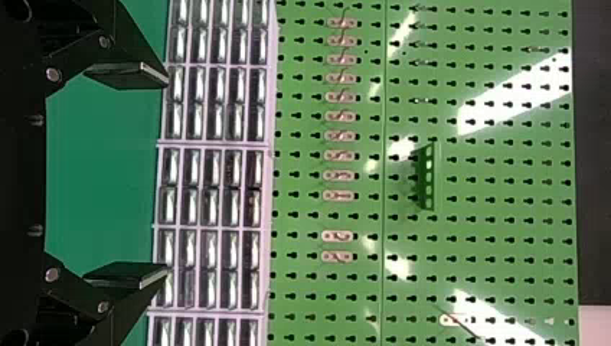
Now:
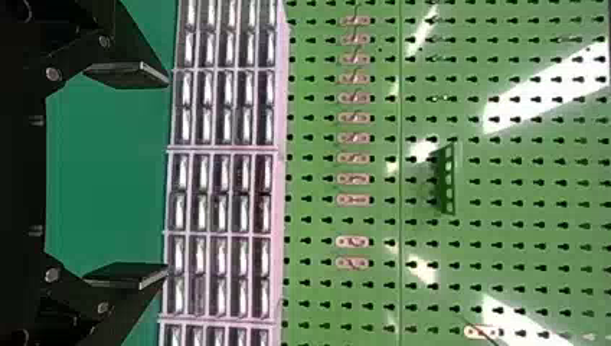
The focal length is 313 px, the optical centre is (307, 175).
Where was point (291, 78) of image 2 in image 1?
[280, 76]
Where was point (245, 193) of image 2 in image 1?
[236, 188]
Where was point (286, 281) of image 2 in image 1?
[272, 275]
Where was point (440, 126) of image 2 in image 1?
[421, 126]
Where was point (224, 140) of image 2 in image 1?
[215, 135]
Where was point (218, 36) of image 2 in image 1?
[210, 33]
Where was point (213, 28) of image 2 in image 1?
[206, 24]
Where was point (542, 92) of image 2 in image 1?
[513, 98]
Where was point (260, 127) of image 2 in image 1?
[251, 123]
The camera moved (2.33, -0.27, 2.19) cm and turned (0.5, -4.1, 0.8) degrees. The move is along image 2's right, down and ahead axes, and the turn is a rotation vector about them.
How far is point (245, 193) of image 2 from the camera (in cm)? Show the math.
Match in image 1: (236, 188)
Lens distortion: small
With the camera's turn undone = (236, 188) rotated by (-0.5, 4.1, -0.8) degrees = (259, 191)
Disparity in x = 259 - 245 = 14 px
Pixels from centre = 259 - 307 = -48 px
Depth = (focal length * move right - pixels from centre * move ahead) / disparity = (313 * 2.33 - (-48) * 2.19) / 14 = (729.29 - (-105.12)) / 14 = 834.41 / 14 = 59.6 cm
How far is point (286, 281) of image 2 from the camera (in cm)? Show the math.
Match in image 1: (272, 275)
Lens distortion: small
With the camera's turn undone = (272, 275) rotated by (-0.5, 4.1, -0.8) degrees = (296, 278)
Disparity in x = 296 - 286 = 10 px
Pixels from centre = 296 - 307 = -11 px
Depth = (focal length * move right - pixels from centre * move ahead) / disparity = (313 * 2.33 - (-11) * 2.19) / 10 = (729.29 - (-24.09)) / 10 = 753.38 / 10 = 75.3 cm
